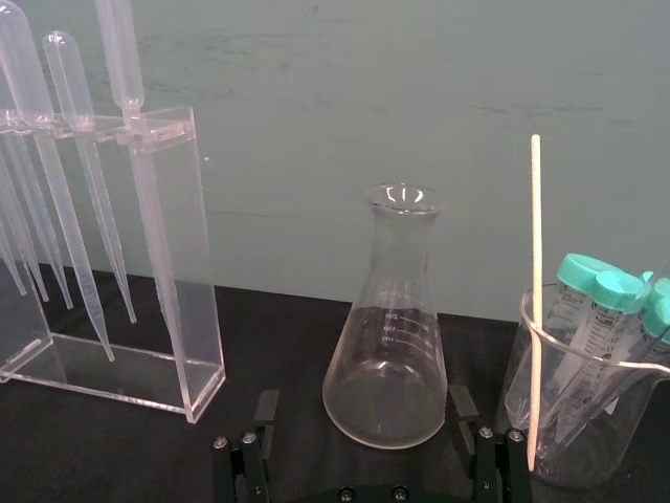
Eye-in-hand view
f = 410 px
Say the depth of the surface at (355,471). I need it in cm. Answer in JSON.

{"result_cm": 23.6}

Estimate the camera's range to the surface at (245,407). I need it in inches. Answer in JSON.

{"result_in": 10.8}

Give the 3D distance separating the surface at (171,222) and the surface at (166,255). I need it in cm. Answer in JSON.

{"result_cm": 1.7}

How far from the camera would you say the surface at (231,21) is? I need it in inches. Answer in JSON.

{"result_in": 21.5}

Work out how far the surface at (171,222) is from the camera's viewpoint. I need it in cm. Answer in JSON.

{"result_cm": 21.5}

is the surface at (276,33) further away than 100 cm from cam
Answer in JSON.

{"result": false}

